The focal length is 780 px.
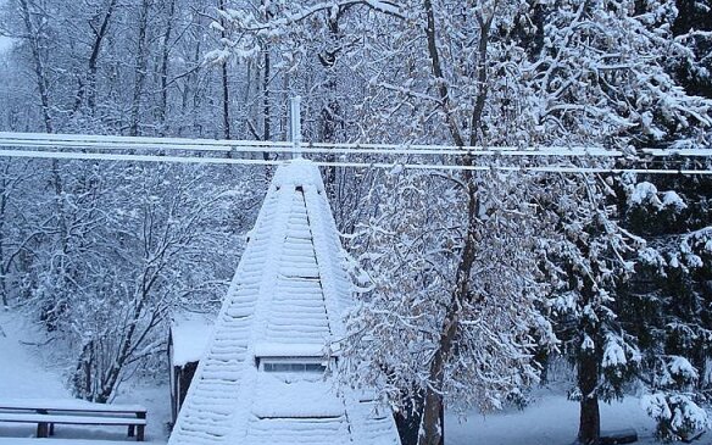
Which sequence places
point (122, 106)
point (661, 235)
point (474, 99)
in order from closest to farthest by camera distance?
point (474, 99)
point (661, 235)
point (122, 106)

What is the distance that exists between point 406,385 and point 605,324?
819 centimetres

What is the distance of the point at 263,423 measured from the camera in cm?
1004

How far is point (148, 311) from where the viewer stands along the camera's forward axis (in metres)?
19.5

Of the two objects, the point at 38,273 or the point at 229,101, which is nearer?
the point at 38,273

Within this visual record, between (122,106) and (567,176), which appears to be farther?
(122,106)

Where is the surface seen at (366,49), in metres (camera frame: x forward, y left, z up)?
(9.96, -0.13, 2.20)

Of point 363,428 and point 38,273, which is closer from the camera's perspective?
point 363,428

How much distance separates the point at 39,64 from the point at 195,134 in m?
6.11

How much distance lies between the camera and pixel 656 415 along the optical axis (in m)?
15.0

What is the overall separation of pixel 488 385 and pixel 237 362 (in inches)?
141

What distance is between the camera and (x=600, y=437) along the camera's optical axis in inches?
691

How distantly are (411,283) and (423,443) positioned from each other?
6.47 ft

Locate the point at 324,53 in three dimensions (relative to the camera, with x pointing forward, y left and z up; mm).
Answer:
(14303, 567, 3094)

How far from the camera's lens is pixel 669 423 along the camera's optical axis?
15105mm

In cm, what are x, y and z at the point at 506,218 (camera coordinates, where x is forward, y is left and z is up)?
(889, -172, 4)

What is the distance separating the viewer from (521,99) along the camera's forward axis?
8.78 metres

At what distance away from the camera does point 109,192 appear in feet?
66.2

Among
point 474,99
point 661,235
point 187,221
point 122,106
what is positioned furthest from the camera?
point 122,106

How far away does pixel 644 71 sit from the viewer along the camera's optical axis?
30.1 feet

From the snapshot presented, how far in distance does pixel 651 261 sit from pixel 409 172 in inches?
319

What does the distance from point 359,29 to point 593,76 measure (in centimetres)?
300

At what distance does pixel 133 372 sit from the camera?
21.7m
